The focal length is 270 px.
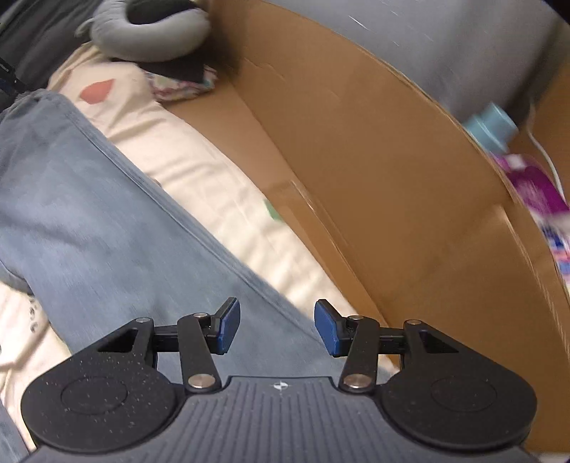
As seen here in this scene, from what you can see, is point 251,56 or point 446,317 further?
point 251,56

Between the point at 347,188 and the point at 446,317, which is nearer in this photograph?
the point at 446,317

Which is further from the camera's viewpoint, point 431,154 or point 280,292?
point 280,292

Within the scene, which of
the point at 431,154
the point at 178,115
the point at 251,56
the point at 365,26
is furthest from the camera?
the point at 178,115

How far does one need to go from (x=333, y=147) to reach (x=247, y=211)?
0.133m

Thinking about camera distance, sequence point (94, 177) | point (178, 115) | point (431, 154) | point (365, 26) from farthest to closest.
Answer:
point (178, 115) → point (94, 177) → point (365, 26) → point (431, 154)

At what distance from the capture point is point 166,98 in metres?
0.407

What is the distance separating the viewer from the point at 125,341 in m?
0.073

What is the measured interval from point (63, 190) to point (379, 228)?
1.362 ft

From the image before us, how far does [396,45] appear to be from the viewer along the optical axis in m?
0.198

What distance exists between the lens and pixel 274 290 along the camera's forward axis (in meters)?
0.279

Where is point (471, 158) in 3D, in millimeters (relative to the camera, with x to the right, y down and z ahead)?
(137, -61, 149)

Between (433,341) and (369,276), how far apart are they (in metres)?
0.207

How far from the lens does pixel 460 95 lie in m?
0.199

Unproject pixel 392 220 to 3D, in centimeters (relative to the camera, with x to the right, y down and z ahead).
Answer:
(9.9, -2.0, 22.7)

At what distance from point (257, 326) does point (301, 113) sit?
25.7cm

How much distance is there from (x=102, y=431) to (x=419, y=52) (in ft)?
1.053

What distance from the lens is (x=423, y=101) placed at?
0.561 feet

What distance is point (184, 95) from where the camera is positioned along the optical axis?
0.429 metres

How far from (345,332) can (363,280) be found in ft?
0.680

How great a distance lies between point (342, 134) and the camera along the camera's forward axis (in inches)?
9.97

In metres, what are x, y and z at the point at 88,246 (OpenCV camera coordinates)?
(-0.235, 0.005, 0.255)

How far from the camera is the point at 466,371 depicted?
52mm
